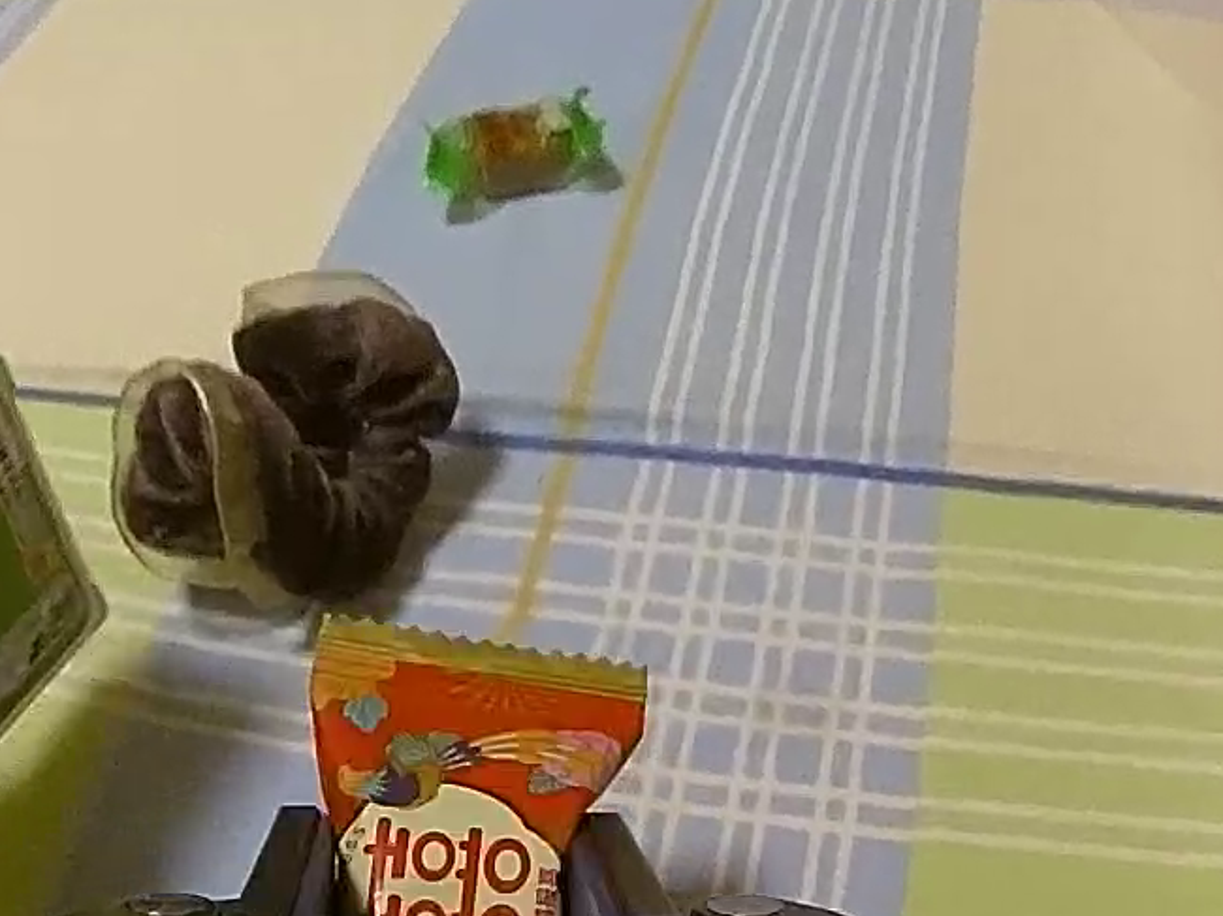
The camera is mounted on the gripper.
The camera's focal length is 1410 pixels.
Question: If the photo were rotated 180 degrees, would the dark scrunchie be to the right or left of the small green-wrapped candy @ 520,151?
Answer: right

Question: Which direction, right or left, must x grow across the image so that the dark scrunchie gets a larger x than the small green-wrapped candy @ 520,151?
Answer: left

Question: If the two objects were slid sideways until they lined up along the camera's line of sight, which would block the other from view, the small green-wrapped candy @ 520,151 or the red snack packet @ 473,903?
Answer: the red snack packet

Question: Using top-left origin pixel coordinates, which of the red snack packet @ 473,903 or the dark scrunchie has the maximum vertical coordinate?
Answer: the red snack packet

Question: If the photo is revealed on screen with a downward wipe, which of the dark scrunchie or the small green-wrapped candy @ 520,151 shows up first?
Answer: the small green-wrapped candy

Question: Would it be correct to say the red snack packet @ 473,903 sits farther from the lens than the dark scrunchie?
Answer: no

